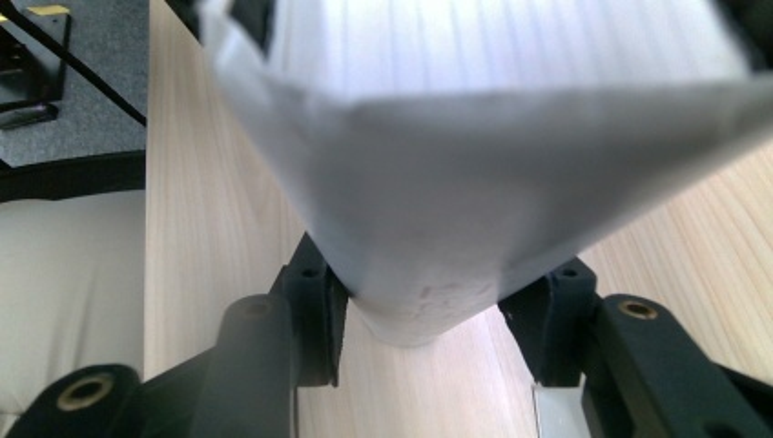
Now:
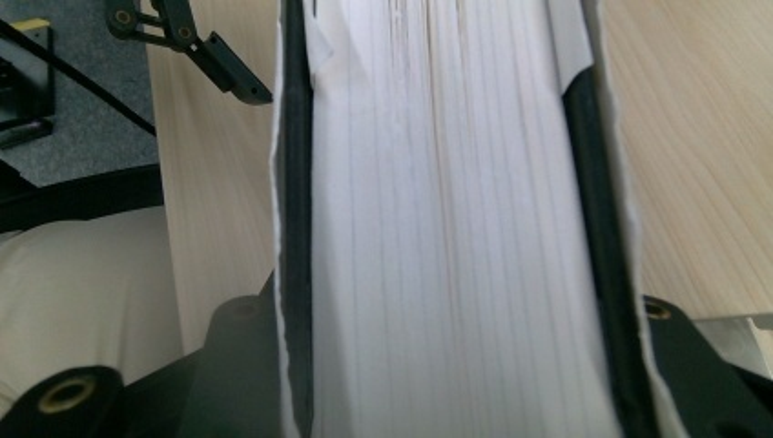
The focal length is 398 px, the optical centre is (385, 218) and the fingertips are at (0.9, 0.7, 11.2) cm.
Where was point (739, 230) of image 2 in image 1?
out of view
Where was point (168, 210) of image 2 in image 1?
[144, 196]
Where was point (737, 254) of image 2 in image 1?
out of view
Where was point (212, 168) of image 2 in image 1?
[202, 158]
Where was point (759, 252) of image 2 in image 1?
out of view
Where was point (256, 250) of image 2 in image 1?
[238, 254]
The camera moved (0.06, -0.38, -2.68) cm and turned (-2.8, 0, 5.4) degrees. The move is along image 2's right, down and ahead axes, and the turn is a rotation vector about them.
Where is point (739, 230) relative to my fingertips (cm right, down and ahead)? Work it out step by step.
In image 1: out of view, so can't triangulate
Depth by eye ~ 25.6 cm
Right of the camera ~ 23.0 cm
Down from the camera ~ 0.8 cm
Offset = (right, down, depth) - fingertips = (23.0, 0.8, 25.6) - (0.9, 0.7, 11.2) = (22.1, 0.1, 14.4) cm
Would the fingertips close on that exact spot? no
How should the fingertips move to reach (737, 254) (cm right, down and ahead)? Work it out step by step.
In image 1: out of view, so can't triangulate
Depth by eye ~ 25.1 cm
Right of the camera ~ 22.4 cm
Down from the camera ~ 2.3 cm
Offset = (right, down, depth) - fingertips = (22.4, 2.3, 25.1) - (0.9, 0.7, 11.2) = (21.5, 1.6, 13.9) cm
Would the fingertips close on that exact spot? no
